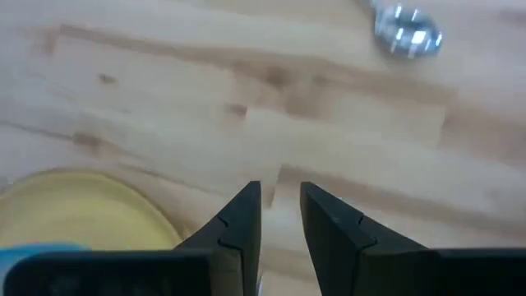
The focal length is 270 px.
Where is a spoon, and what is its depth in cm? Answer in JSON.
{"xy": [407, 34], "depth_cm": 26.8}
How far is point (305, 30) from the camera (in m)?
0.278
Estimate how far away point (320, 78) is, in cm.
27.6
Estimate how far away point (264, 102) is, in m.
0.278
